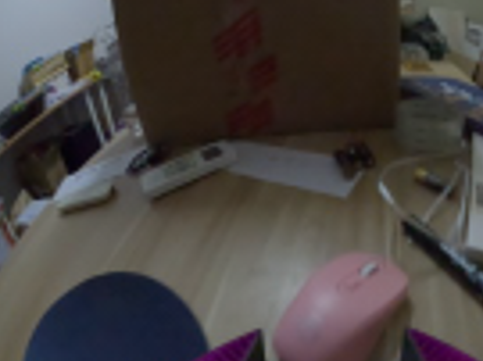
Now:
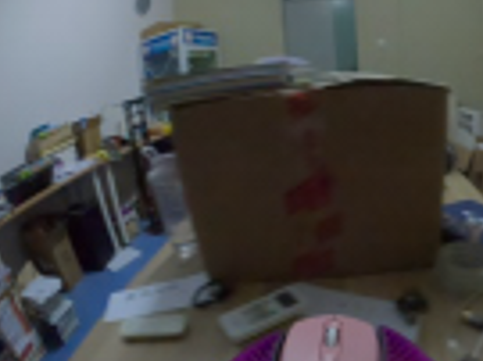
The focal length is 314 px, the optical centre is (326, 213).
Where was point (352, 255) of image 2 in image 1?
[292, 107]
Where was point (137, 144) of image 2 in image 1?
hidden
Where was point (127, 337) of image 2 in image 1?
[61, 209]
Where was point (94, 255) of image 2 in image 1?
hidden
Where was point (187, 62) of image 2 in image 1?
out of view
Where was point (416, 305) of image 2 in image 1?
[357, 157]
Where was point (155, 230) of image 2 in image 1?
hidden
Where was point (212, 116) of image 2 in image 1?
out of view
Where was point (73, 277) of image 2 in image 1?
hidden
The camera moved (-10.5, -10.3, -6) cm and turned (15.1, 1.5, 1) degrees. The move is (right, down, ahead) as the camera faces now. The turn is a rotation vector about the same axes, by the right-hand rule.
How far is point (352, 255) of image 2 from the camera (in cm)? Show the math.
In image 1: (292, 107)
Lens distortion: small
Without the rotation = (292, 107) rotated by (-15.1, -1.5, -1) degrees = (284, 194)
Disparity in x = 284 - 352 = -68 px
Pixels from centre = 284 - 326 = -42 px
Depth = (focal length × move right - pixels from centre × move ahead) / disparity = (314 × (-10.5) - (-42) × (-6)) / (-68) = (-3297 - 252) / (-68) = -3549 / (-68) = 52.2 cm
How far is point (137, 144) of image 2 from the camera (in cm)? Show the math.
In image 1: hidden, so can't triangulate
Estimated depth ≈ 233.2 cm
